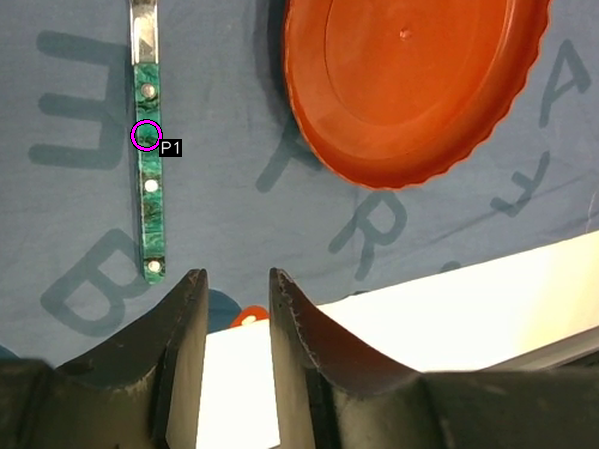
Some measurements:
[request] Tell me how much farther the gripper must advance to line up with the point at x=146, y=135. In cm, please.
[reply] 9.2 centimetres
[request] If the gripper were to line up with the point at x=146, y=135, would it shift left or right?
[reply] left
